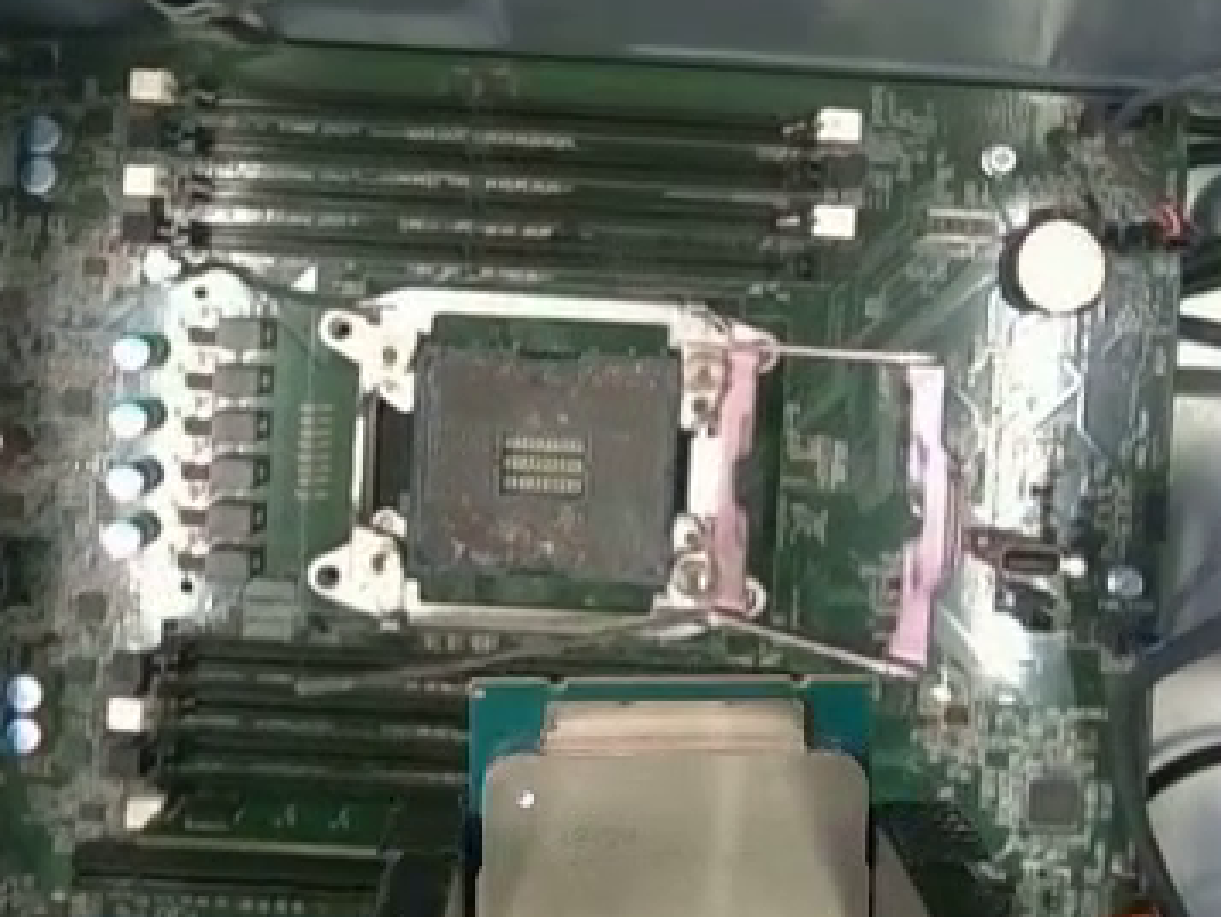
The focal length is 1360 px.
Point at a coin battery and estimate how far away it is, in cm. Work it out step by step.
Pixel: (1058, 258)
Edges: (998, 258), (1107, 270)
Span in the image = √((1107 − 998)² + (270 − 258)²) = 110 px
Physical span ≈ 2.4 cm
Depth = focal length × physical span / span in the image = 1360 × 2.4 / 110 = 29.7 cm
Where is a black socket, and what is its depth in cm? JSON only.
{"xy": [548, 463], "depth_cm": 30.5}
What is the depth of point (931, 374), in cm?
30.6
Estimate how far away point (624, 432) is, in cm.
30.4
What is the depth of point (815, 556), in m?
0.31
